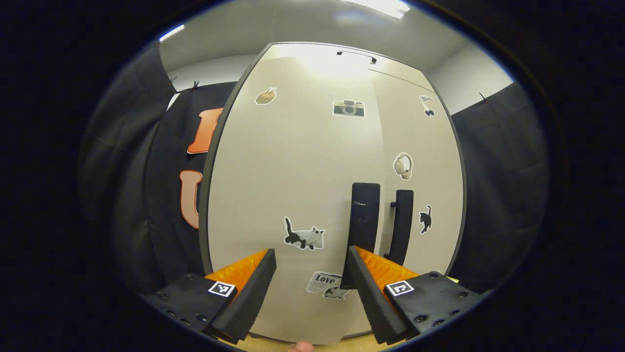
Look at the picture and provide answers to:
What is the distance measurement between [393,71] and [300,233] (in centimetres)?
50.5

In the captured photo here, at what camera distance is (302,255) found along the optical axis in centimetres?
18.6

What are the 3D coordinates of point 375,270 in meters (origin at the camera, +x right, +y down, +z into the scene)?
(0.049, 0.080, 0.093)

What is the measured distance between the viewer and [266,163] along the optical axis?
214 millimetres

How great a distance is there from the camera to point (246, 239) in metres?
0.190

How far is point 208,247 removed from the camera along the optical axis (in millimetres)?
185

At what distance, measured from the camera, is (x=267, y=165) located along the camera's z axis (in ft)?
0.699

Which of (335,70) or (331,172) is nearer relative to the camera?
(331,172)

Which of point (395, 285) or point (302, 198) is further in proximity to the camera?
point (302, 198)

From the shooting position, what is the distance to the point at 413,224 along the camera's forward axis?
201mm

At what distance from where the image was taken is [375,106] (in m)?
0.244

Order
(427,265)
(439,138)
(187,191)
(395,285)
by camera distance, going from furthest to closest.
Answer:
(187,191), (439,138), (427,265), (395,285)

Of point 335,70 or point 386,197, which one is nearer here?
point 386,197

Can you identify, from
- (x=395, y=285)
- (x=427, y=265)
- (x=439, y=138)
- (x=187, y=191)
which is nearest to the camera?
(x=395, y=285)

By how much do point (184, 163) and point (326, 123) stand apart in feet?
2.518

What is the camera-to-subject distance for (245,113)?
23.3cm

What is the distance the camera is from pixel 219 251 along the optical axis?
18.4cm

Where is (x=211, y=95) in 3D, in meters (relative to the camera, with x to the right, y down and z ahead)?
(-0.639, -0.604, 0.697)

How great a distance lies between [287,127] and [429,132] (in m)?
0.282

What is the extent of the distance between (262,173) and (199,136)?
0.709 m

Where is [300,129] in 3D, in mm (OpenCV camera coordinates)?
(-17, -86, 226)

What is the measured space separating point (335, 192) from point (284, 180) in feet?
0.231
